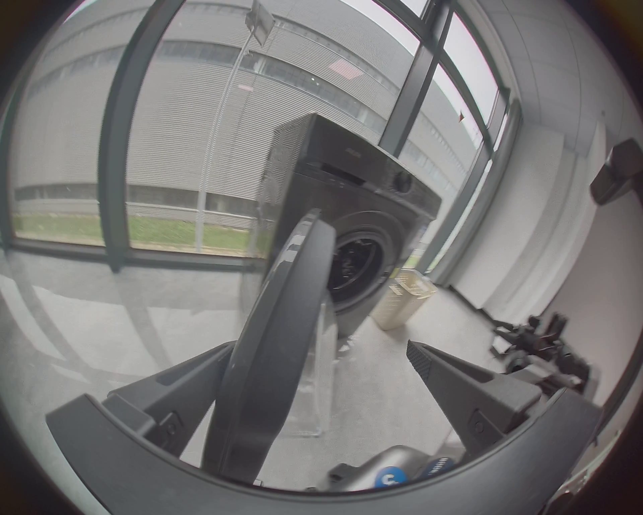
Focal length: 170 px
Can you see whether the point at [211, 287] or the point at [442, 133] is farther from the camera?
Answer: the point at [442, 133]
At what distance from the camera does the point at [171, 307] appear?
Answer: approximately 65.0 centimetres
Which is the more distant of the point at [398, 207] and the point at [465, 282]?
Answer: the point at [465, 282]
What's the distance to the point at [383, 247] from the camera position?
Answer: approximately 57.6 centimetres
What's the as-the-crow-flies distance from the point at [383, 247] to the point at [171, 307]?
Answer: approximately 96.8 centimetres
